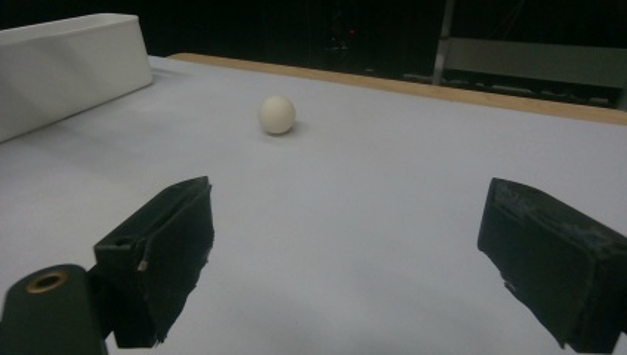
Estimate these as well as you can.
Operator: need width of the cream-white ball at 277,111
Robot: It's about 3.6 cm across.
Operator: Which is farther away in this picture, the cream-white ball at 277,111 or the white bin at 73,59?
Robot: The white bin is further.
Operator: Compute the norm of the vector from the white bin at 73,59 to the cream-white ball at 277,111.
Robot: Looks like 27.4 cm.
